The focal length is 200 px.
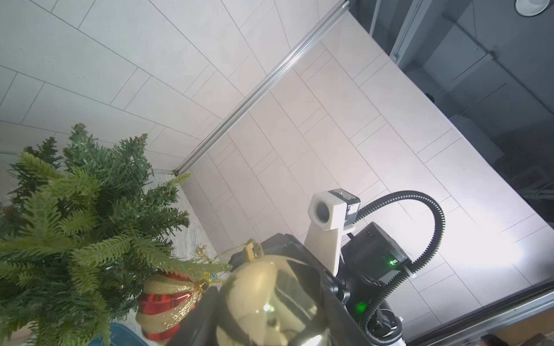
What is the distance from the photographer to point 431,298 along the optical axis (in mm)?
671

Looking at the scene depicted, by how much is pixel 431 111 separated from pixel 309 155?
43.9 cm

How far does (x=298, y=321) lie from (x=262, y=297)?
16 millimetres

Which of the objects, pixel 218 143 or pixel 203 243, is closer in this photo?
pixel 203 243

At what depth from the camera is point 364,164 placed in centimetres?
74.6

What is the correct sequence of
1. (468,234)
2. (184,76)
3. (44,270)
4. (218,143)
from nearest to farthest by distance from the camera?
(44,270) → (184,76) → (468,234) → (218,143)

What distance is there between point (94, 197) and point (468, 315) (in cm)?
99.0

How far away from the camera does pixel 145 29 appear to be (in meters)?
0.447

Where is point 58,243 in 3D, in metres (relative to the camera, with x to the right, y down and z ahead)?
(-0.182, 0.055, 0.152)

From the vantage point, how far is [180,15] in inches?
18.58

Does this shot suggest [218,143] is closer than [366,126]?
No

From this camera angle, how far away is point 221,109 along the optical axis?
2.664 ft

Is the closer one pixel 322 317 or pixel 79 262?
pixel 322 317

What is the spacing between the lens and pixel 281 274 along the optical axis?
83mm

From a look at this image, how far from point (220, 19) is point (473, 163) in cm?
88.8

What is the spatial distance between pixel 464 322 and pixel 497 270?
0.189 m

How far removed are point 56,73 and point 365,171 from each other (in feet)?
2.899

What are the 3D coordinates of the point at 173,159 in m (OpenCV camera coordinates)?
(-0.460, -0.053, 0.846)

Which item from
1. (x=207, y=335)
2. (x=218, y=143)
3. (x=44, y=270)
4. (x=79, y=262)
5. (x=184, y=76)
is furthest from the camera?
(x=218, y=143)

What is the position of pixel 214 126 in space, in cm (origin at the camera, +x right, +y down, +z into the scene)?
(-28.0, -19.1, 87.0)

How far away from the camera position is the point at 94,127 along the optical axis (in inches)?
20.56

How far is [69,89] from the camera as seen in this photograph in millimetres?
426

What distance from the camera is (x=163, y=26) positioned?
1.531 feet
